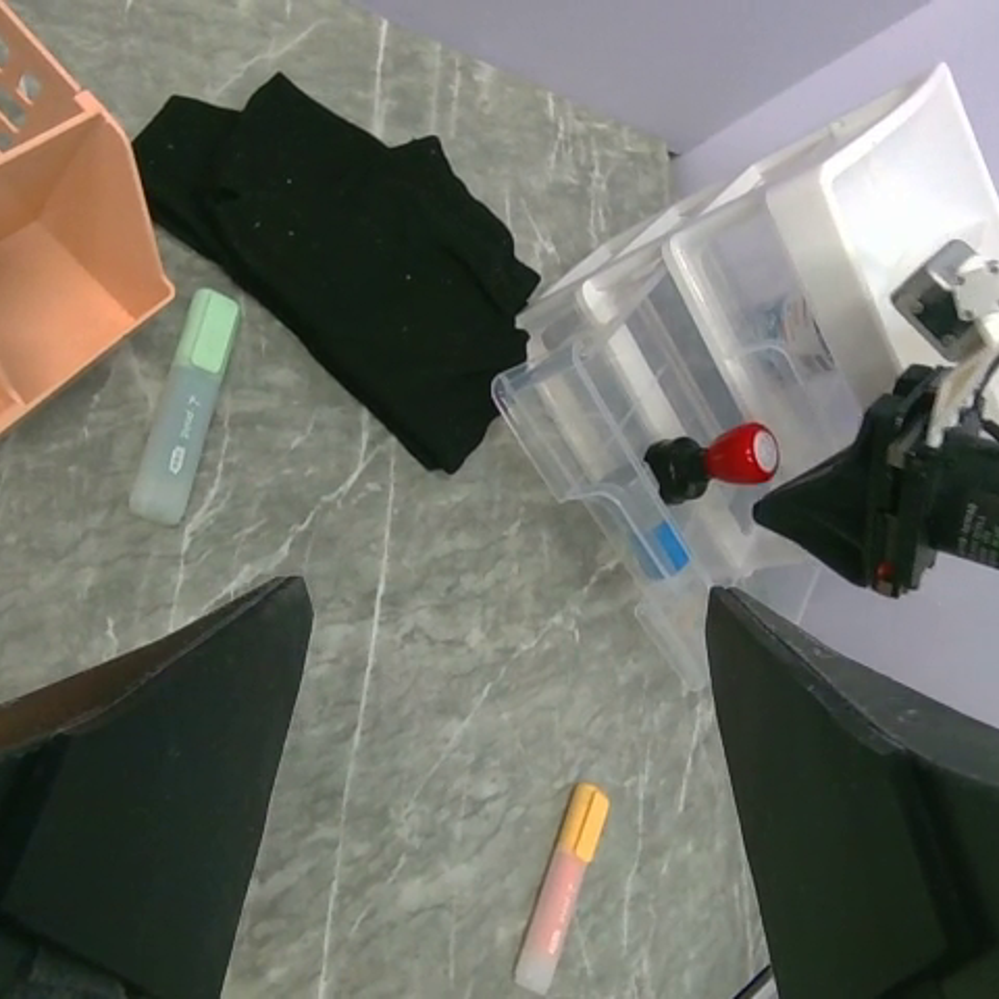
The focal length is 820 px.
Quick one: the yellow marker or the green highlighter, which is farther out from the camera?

yellow marker

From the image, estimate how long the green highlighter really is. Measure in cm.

11

